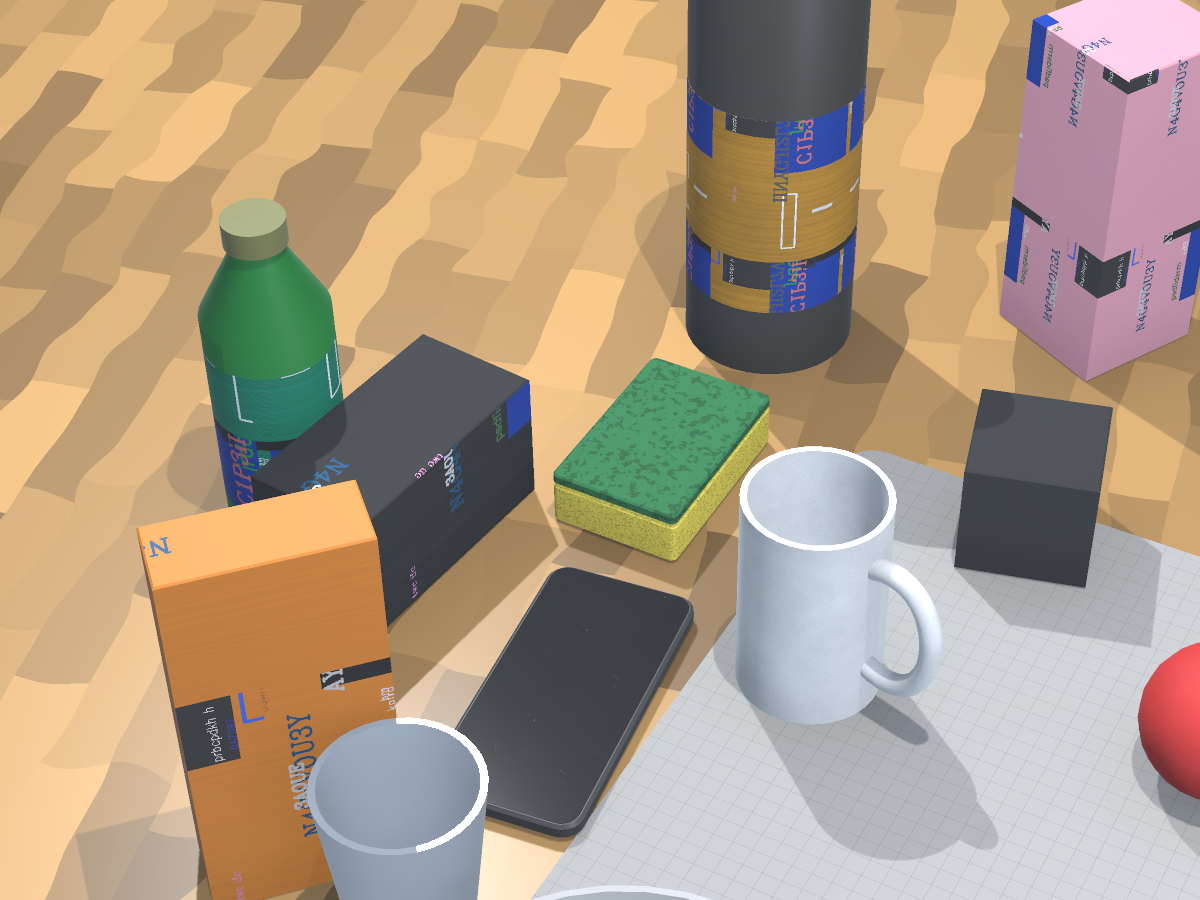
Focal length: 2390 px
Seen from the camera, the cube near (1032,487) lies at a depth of 108.5 centimetres.
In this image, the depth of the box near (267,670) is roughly 90.7 centimetres.
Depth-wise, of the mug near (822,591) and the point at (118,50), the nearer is the mug near (822,591).
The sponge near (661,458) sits 114.8 centimetres from the camera.
